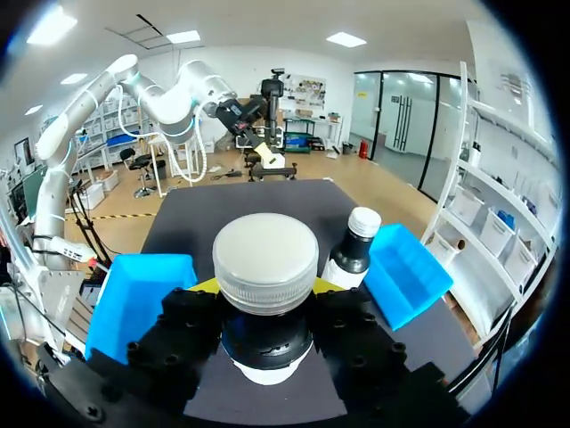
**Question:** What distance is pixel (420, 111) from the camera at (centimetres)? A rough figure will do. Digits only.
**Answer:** 239

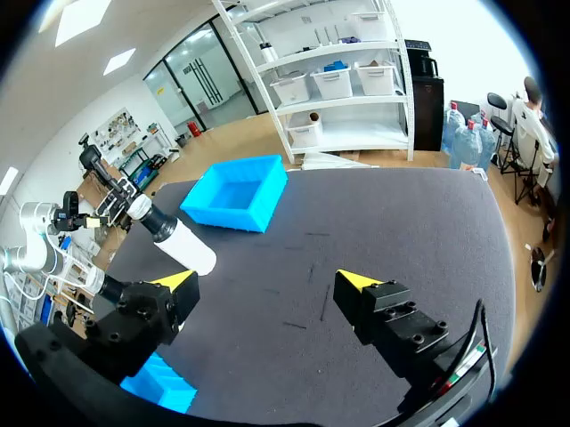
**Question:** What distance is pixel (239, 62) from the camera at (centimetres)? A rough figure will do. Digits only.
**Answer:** 260

